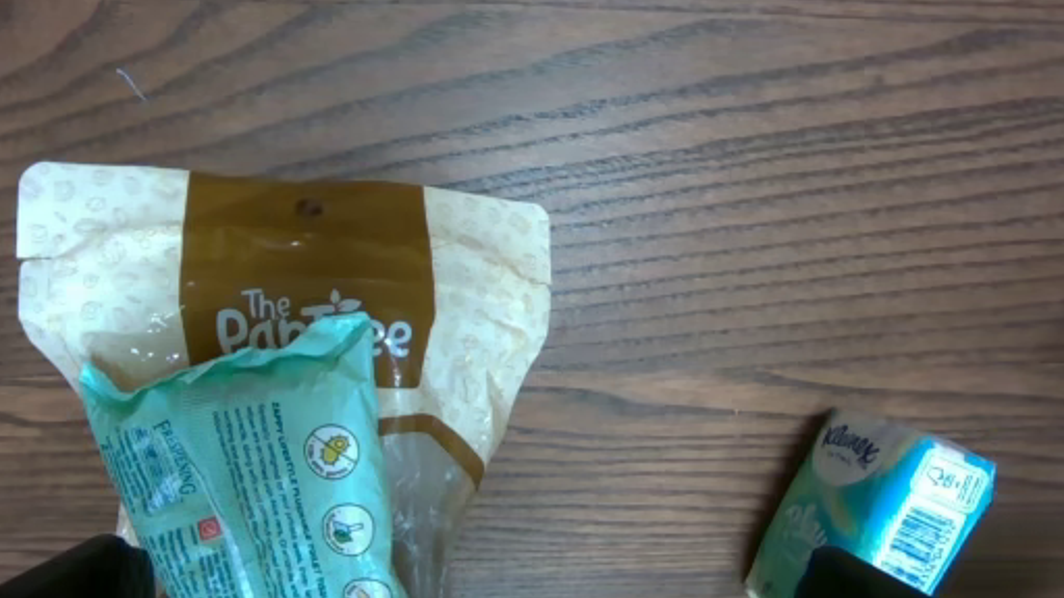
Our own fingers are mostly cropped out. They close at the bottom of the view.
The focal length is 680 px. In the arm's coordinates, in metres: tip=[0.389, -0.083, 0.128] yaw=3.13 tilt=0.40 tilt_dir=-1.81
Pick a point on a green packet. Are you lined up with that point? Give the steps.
Green packet: at (242, 449)
Going straight down, the gripper lands at: (431, 430)
Error right in the image: about -0.046 m
Error up in the image: about 0.002 m
Image right, in the arm's axes = (cos(yaw), sin(yaw)) = (cos(3.13), sin(3.13)) = (-1.000, 0.012)
Image up, in the arm's axes = (-sin(yaw), cos(yaw)) = (-0.012, -1.000)
Move = error right * image right + error up * image up = -0.046 * (-1.000, 0.012) + 0.002 * (-0.012, -1.000) = (0.046, -0.003) m
New position = tip + move = (0.389, -0.083) + (0.046, -0.003) = (0.435, -0.086) m
Distance to move = sqrt(0.046^2 + (-0.003)^2) = 0.046 m
Lined up (within 0.02 m)? 0.046 >= 0.02, so no
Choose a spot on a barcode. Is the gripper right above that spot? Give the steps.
Barcode: at (925, 534)
Going straight down, the gripper lands at: (431, 430)
Error right in the image: about 0.139 m
Error up in the image: about -0.028 m
Image right, in the arm's axes = (cos(yaw), sin(yaw)) = (cos(3.13), sin(3.13)) = (-1.000, 0.012)
Image up, in the arm's axes = (-sin(yaw), cos(yaw)) = (-0.012, -1.000)
Move = error right * image right + error up * image up = 0.139 * (-1.000, 0.012) + (-0.028) * (-0.012, -1.000) = (-0.139, 0.030) m
New position = tip + move = (0.389, -0.083) + (-0.139, 0.030) = (0.250, -0.053) m
Distance to move = sqrt((-0.139)^2 + 0.030^2) = 0.142 m
Lined up (within 0.02 m)? 0.142 >= 0.02, so no
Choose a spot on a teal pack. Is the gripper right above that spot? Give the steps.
Teal pack: at (888, 495)
Going straight down, the gripper lands at: (431, 430)
Error right in the image: about 0.131 m
Error up in the image: about -0.017 m
Image right, in the arm's axes = (cos(yaw), sin(yaw)) = (cos(3.13), sin(3.13)) = (-1.000, 0.012)
Image up, in the arm's axes = (-sin(yaw), cos(yaw)) = (-0.012, -1.000)
Move = error right * image right + error up * image up = 0.131 * (-1.000, 0.012) + (-0.017) * (-0.012, -1.000) = (-0.131, 0.019) m
New position = tip + move = (0.389, -0.083) + (-0.131, 0.019) = (0.258, -0.064) m
Distance to move = sqrt((-0.131)^2 + 0.019^2) = 0.132 m
Lined up (within 0.02 m)? 0.132 >= 0.02, so no
